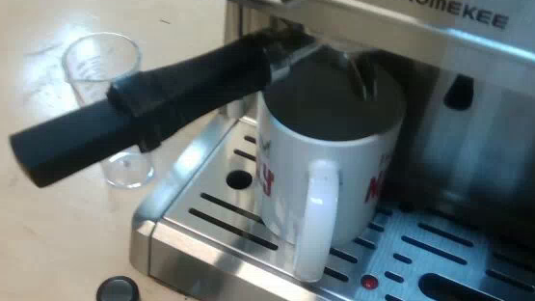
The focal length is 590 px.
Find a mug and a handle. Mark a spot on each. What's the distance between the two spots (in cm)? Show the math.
Mug: at (328, 139), depth ≈ 30.4 cm
Handle: at (314, 237), depth ≈ 29.8 cm
Difference across the image ≈ 5.1 cm
Depth difference = 30.4 - 29.8 = 0.6 cm
Distance = sqrt(difference across the image^2 + depth difference^2) = sqrt(5.1^2 + 0.6^2) = 5.1 cm
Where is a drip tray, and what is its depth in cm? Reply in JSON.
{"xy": [201, 238], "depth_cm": 37.9}
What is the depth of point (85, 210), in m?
0.463
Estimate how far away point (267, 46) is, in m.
0.269
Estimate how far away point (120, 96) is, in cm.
24.7
